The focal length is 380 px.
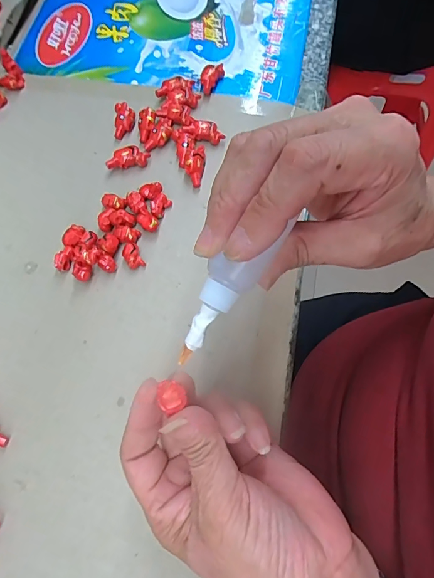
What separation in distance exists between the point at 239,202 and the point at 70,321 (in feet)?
0.63

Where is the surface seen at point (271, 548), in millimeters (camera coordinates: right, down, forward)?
(23, 110, 161)

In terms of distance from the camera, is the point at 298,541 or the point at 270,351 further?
the point at 270,351

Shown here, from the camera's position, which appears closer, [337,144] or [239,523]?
[337,144]

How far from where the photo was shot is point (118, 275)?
0.30 meters

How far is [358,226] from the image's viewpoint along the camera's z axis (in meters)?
0.17

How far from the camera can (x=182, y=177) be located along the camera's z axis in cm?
33.7

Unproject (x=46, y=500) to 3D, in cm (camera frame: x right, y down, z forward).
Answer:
(-11.2, 13.9, 24.9)

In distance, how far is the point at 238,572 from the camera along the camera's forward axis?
16.1 cm

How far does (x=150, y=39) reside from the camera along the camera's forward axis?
1.312 feet

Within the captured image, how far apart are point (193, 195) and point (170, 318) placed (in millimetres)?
113

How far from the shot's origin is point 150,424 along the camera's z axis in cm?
19.1

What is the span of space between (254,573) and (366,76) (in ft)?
2.85

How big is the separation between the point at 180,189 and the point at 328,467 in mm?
247

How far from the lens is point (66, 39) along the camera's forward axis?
40.2 cm

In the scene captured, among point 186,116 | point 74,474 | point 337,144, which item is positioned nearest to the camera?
point 337,144

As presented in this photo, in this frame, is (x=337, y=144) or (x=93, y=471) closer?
(x=337, y=144)

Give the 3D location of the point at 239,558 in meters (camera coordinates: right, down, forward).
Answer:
(0.010, 0.114, 0.160)

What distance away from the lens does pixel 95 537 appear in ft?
0.79

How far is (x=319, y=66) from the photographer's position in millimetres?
395

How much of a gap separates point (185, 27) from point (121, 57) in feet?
0.26

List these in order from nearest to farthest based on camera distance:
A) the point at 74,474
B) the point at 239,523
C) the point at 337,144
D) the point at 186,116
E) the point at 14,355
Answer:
the point at 337,144 < the point at 239,523 < the point at 74,474 < the point at 14,355 < the point at 186,116

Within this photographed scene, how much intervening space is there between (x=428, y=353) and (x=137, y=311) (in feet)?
0.65
